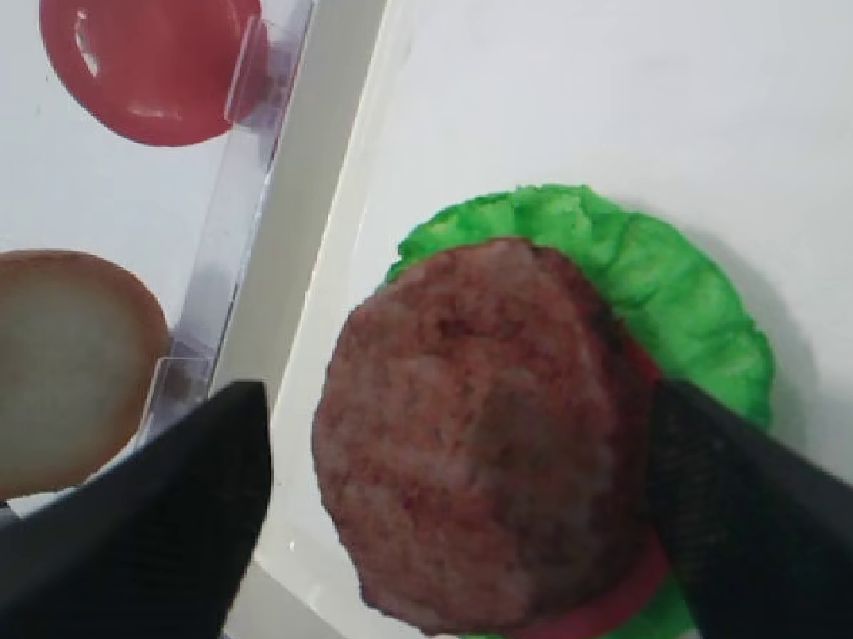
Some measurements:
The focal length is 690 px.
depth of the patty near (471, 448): 6 inches
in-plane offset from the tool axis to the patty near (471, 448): Right: 0 inches, down: 1 inch
